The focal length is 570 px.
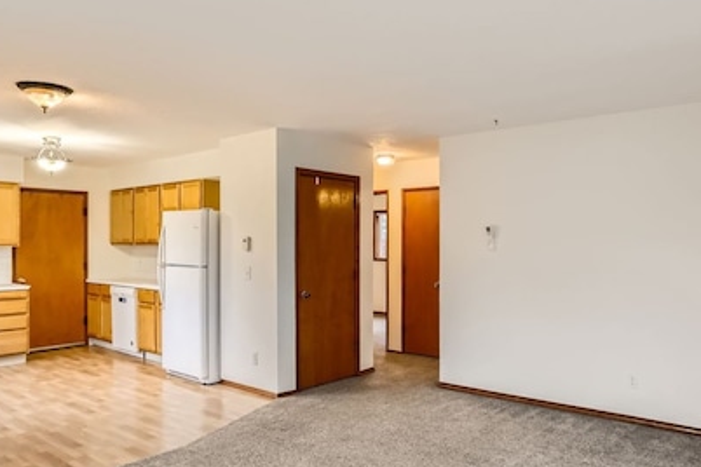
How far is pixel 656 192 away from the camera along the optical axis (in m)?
4.15

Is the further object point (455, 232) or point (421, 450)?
point (455, 232)

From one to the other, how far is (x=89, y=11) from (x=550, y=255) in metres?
3.71

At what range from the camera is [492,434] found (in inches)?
157

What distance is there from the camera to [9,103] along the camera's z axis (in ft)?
14.7

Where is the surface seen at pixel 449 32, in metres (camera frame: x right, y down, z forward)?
(0.49, -0.99, 2.81)

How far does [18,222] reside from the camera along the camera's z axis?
7148mm

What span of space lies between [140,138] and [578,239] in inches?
168

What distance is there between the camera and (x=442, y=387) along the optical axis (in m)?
5.36

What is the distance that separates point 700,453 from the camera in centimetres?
352

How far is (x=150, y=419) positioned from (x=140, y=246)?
153 inches

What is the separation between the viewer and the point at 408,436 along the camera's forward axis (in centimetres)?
397

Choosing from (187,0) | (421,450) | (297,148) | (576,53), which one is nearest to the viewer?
(187,0)

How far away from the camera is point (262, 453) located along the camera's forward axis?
3.69 m

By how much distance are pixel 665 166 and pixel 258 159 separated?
3444mm

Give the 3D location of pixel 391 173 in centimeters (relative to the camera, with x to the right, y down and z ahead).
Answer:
(55, -78, 742)

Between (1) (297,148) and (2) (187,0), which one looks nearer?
(2) (187,0)

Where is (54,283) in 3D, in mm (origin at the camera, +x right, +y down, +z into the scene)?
(-3860, 667, 7748)

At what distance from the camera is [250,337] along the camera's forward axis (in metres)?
5.40

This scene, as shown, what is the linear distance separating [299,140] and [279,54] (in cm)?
215

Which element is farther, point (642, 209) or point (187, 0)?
point (642, 209)

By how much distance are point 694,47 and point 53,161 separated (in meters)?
5.25

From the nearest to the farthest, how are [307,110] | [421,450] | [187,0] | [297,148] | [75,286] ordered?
[187,0]
[421,450]
[307,110]
[297,148]
[75,286]
